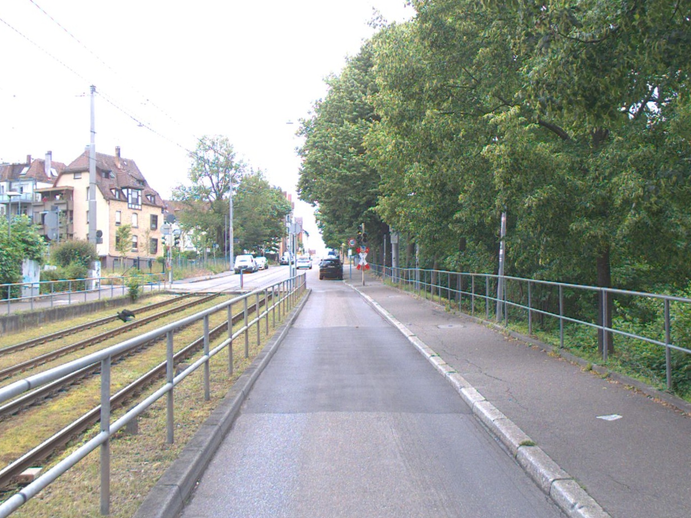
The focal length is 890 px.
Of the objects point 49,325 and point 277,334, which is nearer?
point 277,334

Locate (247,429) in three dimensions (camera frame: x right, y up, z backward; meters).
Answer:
(-0.88, -1.45, -7.96)

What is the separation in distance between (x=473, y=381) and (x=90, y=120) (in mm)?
42595

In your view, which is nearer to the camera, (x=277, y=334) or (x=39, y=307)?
(x=277, y=334)

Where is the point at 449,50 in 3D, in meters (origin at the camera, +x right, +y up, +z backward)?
(1.72, 3.30, -14.60)

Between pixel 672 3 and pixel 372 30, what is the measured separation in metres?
8.27

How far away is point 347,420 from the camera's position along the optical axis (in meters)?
8.37

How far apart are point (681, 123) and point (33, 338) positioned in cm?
2031

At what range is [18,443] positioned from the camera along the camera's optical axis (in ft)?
39.1

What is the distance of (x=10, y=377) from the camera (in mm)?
18028

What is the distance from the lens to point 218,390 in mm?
9668

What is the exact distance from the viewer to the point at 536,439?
6956 millimetres

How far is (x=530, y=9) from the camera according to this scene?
746cm

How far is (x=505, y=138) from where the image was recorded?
13614 millimetres

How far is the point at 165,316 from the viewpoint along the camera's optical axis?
33.6 metres

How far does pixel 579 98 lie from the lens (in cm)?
678

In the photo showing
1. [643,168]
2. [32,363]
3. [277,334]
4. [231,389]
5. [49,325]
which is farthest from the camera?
[49,325]

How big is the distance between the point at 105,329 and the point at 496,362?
753 inches

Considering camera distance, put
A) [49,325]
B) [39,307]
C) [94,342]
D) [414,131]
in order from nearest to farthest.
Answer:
[414,131] < [94,342] < [49,325] < [39,307]

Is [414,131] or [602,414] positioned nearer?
[602,414]

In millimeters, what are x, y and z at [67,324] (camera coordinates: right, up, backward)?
(-9425, -2129, -30185)

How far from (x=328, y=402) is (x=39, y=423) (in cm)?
580

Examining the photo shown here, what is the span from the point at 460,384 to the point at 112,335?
18.0m
